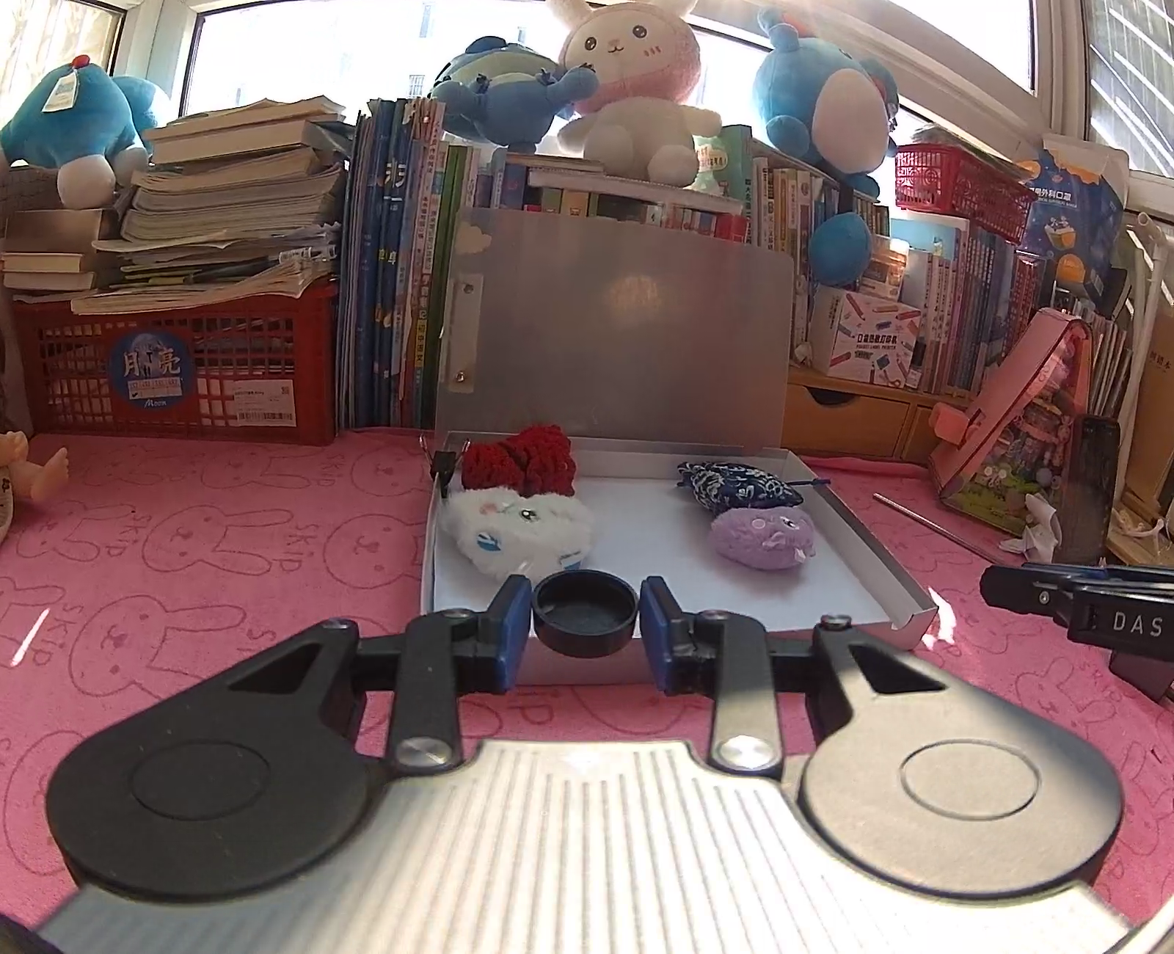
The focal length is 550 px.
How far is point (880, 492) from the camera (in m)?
0.52
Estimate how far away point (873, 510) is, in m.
0.48
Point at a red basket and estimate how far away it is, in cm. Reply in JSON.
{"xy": [947, 180], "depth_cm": 51.6}
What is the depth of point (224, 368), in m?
0.40
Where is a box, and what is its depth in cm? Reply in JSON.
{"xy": [862, 336], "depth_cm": 53.6}
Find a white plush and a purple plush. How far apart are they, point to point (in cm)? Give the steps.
White plush: at (544, 534), depth ≈ 30.5 cm
Purple plush: at (776, 538), depth ≈ 33.2 cm
Gap in the image plane ≈ 14.5 cm
Depth gap = 33.2 − 30.5 = 2.7 cm
Straight-line distance = √(gap in the image plane² + depth gap²) = √(14.5² + 2.7²) = 14.7 cm
